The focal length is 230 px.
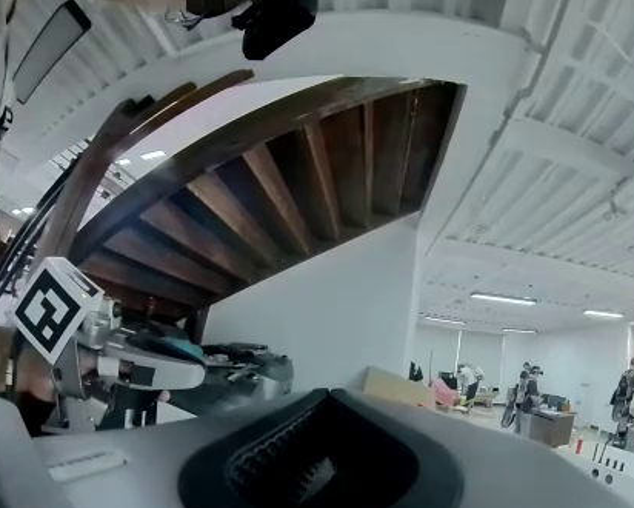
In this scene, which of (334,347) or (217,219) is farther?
(334,347)

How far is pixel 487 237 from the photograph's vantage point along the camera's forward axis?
7.146ft

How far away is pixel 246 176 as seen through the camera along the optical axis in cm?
103.9

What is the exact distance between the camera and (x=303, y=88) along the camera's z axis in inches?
35.94

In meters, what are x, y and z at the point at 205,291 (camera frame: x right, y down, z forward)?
(-0.961, 0.310, 1.890)

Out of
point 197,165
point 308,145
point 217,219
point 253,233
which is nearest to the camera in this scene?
point 197,165

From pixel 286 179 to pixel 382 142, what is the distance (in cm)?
57.3

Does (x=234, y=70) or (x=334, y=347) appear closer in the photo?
(x=234, y=70)

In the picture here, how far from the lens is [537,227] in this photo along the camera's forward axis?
169.9 cm

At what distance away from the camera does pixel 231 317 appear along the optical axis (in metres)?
1.93

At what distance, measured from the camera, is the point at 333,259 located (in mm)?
1946

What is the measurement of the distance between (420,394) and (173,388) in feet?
5.81

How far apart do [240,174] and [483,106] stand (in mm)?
1150

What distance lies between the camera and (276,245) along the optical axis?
5.962ft

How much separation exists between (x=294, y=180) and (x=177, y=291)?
4.042 feet

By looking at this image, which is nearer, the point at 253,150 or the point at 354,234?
the point at 253,150

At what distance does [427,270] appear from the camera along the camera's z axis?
3.48 m

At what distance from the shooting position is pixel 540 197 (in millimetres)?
1390

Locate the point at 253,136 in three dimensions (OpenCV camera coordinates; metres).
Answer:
(-0.250, -0.458, 0.856)

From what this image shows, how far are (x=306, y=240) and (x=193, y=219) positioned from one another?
2.798 ft

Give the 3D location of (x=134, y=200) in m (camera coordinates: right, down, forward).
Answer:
(-0.804, -0.247, 0.891)

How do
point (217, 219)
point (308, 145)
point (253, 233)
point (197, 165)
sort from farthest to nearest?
point (253, 233), point (217, 219), point (308, 145), point (197, 165)

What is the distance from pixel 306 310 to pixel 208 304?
0.93m
